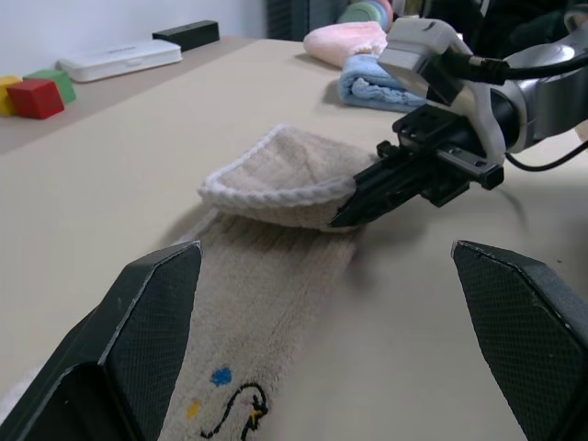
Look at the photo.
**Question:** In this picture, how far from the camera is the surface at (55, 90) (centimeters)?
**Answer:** 47.8 cm.

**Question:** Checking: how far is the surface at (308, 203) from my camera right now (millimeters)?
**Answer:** 237 mm.

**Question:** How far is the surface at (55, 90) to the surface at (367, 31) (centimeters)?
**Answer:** 55.0 cm.

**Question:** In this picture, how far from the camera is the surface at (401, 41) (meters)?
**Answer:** 0.212 m.

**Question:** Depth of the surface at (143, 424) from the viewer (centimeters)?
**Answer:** 6.5 cm.

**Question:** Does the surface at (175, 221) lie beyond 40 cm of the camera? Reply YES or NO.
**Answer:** NO.

